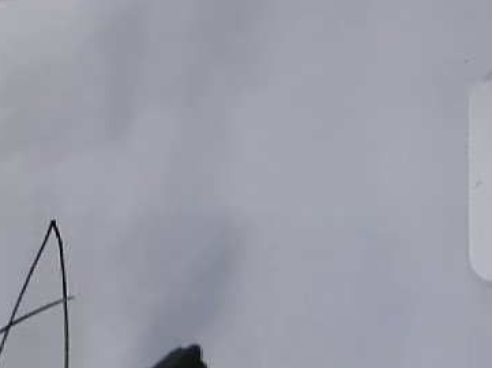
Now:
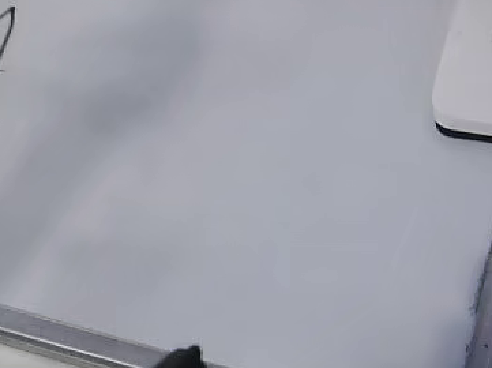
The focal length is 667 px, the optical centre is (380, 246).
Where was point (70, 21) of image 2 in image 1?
[109, 224]
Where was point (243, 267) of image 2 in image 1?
out of view
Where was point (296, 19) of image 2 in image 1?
[313, 168]
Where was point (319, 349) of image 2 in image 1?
out of view
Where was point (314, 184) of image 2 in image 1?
[383, 366]
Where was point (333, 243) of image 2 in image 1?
out of view
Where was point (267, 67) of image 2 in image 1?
[303, 236]
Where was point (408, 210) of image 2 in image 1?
out of view
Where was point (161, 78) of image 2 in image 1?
[212, 273]
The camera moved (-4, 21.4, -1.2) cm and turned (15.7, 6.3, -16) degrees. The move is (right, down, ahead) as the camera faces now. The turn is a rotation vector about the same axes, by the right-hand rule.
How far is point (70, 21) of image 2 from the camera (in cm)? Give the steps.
Same point in image 1: (109, 224)
Lens distortion: small
Without the rotation = (109, 224) rotated by (-15.7, -6.3, 16) degrees = (7, 320)
Shift in y = 320 - 21 = 299 px
Pixels from centre = 320 - 246 = 74 px
Depth = (focal length * move down - pixels from centre * move ahead) / shift = (667 * 21.4 - 74 * (-1.2)) / 299 = (14273.8 - (-88.8)) / 299 = 14362.6 / 299 = 48.0 cm
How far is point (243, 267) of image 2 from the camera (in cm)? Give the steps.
Same point in image 1: out of view, so can't triangulate
Estimated depth ≈ 36.8 cm
